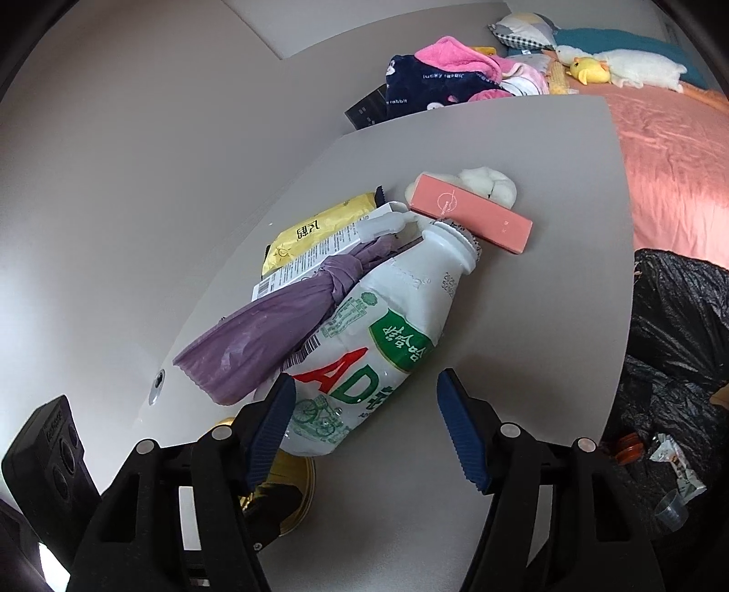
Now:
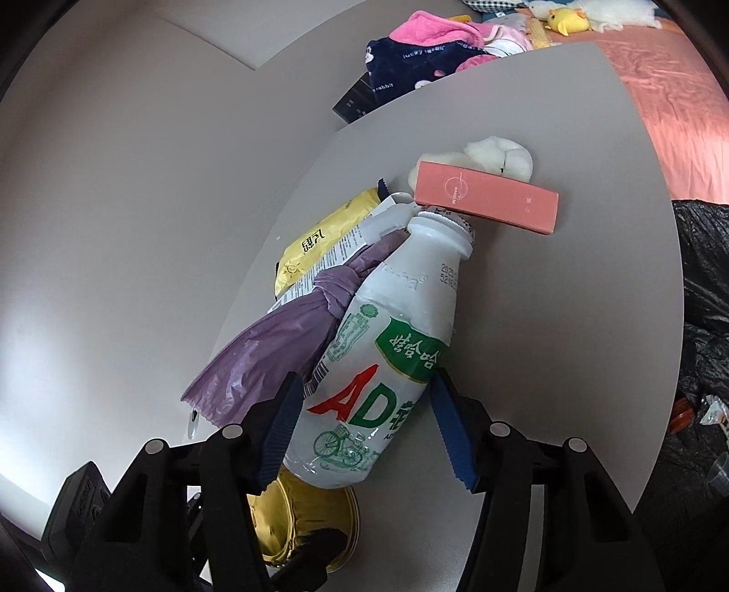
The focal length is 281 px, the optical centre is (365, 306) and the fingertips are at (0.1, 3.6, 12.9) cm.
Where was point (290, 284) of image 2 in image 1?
[279, 266]
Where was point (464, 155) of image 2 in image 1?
[458, 178]
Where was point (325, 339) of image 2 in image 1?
[322, 317]
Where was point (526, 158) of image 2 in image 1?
[512, 189]
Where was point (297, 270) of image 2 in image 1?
[287, 254]
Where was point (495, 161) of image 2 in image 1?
[484, 187]
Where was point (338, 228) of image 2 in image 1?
[333, 222]
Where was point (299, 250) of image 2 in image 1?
[293, 236]
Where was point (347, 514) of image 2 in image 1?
[305, 473]
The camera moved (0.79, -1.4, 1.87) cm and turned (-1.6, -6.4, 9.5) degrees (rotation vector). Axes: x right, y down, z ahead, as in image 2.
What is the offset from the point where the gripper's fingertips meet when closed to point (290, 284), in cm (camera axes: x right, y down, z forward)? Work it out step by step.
Same point in image 1: (279, 266)
Lens distortion: too large to triangulate
Depth ≈ 24.4 cm
Right of the camera = (x − centre x) × depth / focal length = (290 − 365) × 24.4 / 281 = -6.5 cm
Down from the camera = (y − centre y) × depth / focal length = (284 − 306) × 24.4 / 281 = -1.9 cm
Offset = (right, down, depth) − fingertips = (-6.5, -1.9, 24.4) − (0.1, 3.6, 12.9) = (-6.6, -5.5, 11.5) cm
Between the fingers? no
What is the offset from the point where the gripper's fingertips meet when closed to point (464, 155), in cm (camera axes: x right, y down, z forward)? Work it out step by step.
Same point in image 1: (458, 178)
Lens distortion: too large to triangulate
Depth ≈ 14.0 cm
Right of the camera ≈ 5.8 cm
Down from the camera ≈ -8.9 cm
Offset = (right, down, depth) − fingertips = (5.8, -8.9, 14.0) − (0.1, 3.6, 12.9) = (5.7, -12.5, 1.1) cm
Between the fingers? no
